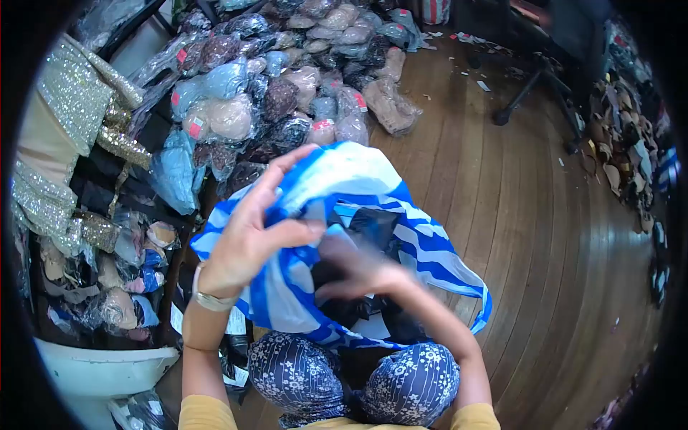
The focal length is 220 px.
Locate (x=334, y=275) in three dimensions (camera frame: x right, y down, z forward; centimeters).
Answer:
(-2.0, 9.0, 32.4)

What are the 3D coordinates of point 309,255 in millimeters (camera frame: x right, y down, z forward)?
(-32, 34, 182)

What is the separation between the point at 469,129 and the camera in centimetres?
69.5

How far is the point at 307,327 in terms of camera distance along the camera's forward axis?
0.221 meters

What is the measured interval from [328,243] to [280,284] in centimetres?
15.0

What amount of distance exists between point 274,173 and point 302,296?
0.116 metres

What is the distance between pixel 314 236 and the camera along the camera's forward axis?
158 mm

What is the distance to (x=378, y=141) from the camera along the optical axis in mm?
747

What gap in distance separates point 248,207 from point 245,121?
429 mm

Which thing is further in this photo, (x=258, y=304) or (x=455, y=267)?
(x=455, y=267)

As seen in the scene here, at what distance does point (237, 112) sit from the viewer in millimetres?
442

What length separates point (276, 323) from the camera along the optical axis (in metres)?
0.188

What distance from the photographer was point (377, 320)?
510 mm

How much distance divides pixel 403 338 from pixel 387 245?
0.257m

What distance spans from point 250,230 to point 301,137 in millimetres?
534

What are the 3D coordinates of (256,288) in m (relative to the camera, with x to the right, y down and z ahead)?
(-0.079, 0.063, 0.171)

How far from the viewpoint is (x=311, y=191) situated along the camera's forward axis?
0.500ft

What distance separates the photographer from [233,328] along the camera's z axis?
0.579 m

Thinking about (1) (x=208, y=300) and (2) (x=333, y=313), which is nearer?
(1) (x=208, y=300)

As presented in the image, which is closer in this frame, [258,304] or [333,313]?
[258,304]

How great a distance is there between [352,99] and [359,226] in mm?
475
